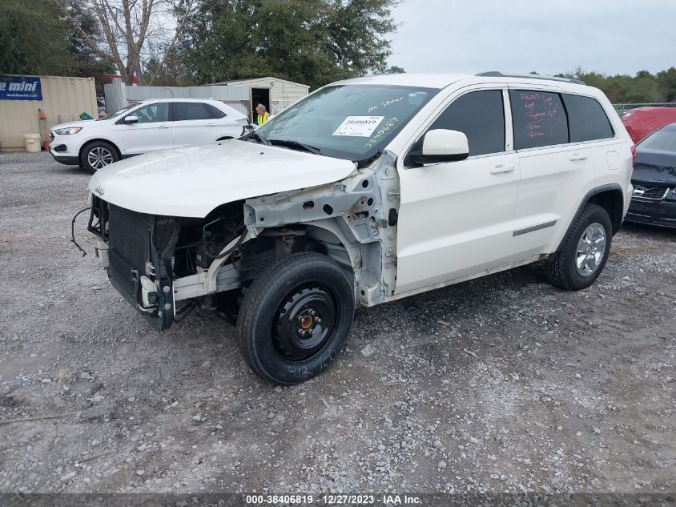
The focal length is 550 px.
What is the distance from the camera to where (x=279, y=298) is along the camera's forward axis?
10.7 ft

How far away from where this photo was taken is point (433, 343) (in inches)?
166

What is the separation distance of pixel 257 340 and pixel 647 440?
2325 millimetres

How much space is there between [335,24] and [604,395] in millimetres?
29452

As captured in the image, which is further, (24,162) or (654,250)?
(24,162)

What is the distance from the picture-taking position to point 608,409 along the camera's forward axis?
136 inches

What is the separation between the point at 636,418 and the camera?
339cm

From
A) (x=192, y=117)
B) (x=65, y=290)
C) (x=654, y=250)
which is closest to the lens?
(x=65, y=290)

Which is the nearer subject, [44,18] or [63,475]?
[63,475]

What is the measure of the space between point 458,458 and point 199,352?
6.44ft

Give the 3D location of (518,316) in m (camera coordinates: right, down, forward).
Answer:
(1.56, 0.55, 4.79)

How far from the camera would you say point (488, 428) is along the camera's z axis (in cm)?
325

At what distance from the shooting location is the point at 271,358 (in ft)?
11.0

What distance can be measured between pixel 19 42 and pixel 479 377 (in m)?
18.9

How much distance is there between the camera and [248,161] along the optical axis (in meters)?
3.52

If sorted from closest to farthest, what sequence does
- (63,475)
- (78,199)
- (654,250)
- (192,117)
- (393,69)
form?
(63,475)
(654,250)
(78,199)
(192,117)
(393,69)

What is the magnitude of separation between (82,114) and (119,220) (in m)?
17.3

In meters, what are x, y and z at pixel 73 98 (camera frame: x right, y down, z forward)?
(-9.08, -5.33, 18.95)

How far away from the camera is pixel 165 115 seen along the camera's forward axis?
40.5 ft

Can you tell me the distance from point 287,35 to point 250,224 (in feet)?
85.7

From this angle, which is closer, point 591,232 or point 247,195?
point 247,195

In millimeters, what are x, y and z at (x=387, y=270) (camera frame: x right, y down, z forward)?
(335, 114, 3758)

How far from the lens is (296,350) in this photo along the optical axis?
3.46m
